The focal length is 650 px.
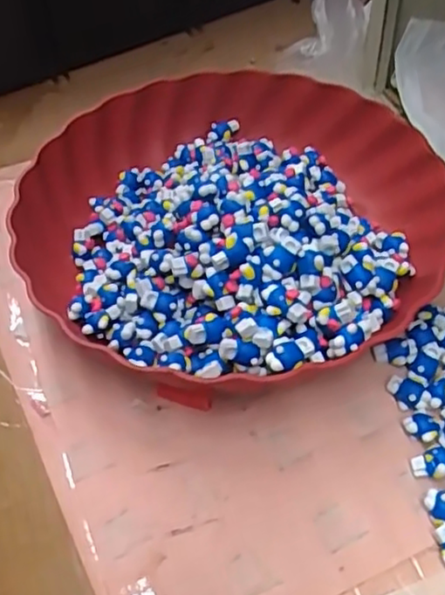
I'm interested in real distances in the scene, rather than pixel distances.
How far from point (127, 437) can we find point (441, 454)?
0.153m

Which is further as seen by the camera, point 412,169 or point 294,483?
point 412,169

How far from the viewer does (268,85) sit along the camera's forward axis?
1.475ft

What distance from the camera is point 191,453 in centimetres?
31.8

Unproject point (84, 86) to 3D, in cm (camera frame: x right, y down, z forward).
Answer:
(-11.7, -17.8, 55.4)

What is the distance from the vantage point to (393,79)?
481 millimetres

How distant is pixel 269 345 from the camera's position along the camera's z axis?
30.6 centimetres

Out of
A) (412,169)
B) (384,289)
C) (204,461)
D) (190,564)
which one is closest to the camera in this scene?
(190,564)

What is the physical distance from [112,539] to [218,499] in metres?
0.051

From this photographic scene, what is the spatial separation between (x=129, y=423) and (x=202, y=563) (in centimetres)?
8.1

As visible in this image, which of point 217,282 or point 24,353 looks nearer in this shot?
point 217,282

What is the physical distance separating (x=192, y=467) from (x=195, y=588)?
0.056 metres

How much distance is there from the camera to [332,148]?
0.445 metres

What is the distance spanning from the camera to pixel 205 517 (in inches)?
11.66

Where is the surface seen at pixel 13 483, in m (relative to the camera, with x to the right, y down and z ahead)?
(-0.101, 0.090, 0.311)

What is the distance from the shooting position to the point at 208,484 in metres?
0.307

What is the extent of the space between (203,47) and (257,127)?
167 mm

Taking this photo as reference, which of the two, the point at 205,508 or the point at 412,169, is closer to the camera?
the point at 205,508

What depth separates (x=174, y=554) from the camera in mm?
288

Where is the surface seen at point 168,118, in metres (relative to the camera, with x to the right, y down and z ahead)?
(-0.037, -0.125, 0.455)

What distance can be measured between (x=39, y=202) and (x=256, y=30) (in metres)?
0.330

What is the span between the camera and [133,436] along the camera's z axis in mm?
325

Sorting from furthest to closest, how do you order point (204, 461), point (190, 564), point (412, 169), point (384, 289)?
point (412, 169), point (384, 289), point (204, 461), point (190, 564)
